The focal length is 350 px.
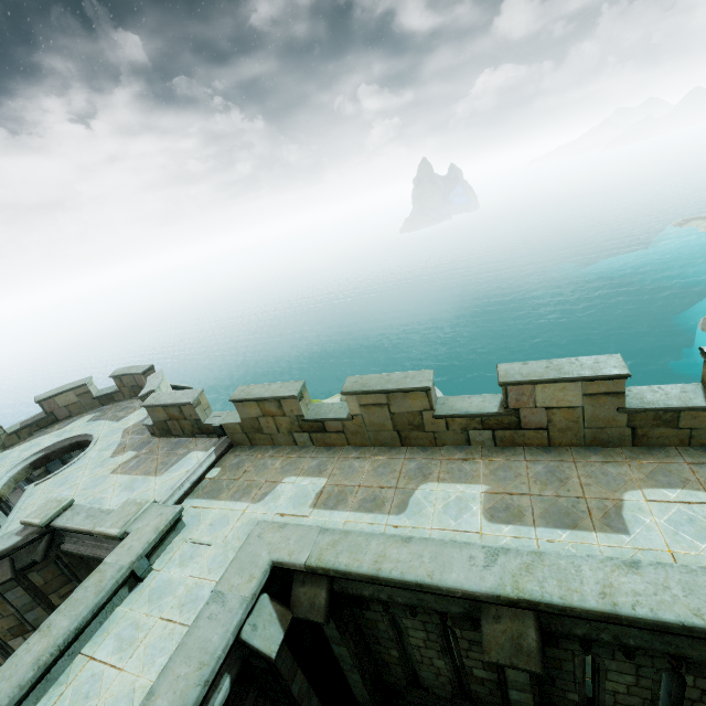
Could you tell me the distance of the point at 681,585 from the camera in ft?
14.8

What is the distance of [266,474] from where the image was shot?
979 cm

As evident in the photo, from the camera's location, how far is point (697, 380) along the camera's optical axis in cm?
3762

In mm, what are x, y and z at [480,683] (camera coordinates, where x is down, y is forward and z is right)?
(6365, 6801, 2455)

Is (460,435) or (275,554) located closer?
(275,554)

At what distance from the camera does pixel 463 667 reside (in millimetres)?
6727

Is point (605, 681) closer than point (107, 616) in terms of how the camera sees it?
Yes

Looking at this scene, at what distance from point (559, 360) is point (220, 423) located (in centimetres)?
971

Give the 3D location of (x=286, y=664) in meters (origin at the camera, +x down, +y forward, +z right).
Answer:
(5.73, 6.49, -1.23)

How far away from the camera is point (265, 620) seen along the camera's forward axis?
6004 mm

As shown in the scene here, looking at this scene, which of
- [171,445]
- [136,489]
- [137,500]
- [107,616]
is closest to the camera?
[107,616]

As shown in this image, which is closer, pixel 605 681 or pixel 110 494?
pixel 605 681

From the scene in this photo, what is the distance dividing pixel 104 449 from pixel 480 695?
13700mm

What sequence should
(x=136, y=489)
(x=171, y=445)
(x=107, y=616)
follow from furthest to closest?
(x=171, y=445), (x=136, y=489), (x=107, y=616)

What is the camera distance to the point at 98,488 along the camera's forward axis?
1083 cm

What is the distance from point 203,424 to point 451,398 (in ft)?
26.2

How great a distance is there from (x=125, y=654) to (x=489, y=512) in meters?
7.07

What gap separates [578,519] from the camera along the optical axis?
6293 millimetres

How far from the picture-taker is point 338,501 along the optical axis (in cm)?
821

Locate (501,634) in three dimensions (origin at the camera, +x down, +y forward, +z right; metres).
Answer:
(3.97, 4.98, 2.09)

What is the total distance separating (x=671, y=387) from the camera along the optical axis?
23.2 feet

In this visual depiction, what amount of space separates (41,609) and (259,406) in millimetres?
8287

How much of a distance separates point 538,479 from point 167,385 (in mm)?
13960
